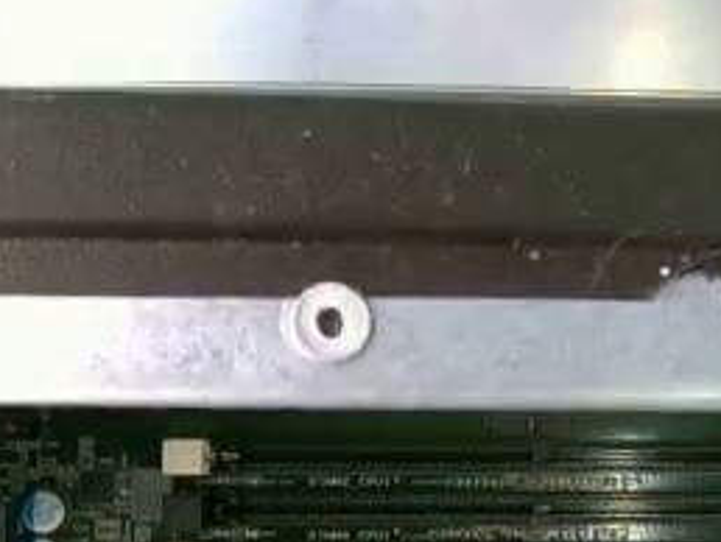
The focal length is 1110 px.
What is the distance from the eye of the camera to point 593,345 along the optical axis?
0.071 m

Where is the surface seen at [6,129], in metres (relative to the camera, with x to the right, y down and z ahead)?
(-0.021, -0.008, 0.066)

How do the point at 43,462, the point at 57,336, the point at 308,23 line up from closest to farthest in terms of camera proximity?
the point at 57,336 < the point at 43,462 < the point at 308,23

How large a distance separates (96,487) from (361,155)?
0.516 feet

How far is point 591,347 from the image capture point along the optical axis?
0.071 metres

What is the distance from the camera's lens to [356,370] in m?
0.069

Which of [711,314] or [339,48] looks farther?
[339,48]

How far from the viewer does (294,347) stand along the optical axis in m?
0.068

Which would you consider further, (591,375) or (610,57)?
(610,57)

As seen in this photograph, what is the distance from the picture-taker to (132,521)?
209 millimetres

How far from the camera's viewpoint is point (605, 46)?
0.865 ft

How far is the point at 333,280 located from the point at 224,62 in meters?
0.189

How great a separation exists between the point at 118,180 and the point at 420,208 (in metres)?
0.018

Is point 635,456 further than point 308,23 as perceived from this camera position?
No

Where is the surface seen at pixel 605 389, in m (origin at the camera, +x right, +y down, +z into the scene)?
(0.015, 0.008, 0.071)

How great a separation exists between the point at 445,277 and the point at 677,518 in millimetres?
173

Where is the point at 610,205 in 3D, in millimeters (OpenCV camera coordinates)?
(15, -4, 72)

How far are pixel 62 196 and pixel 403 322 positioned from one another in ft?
0.073

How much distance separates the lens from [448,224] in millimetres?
70

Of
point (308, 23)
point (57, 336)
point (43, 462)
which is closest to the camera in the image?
point (57, 336)

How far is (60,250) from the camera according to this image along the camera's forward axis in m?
0.067

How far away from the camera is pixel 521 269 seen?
71 mm

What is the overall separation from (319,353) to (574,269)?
0.66 inches
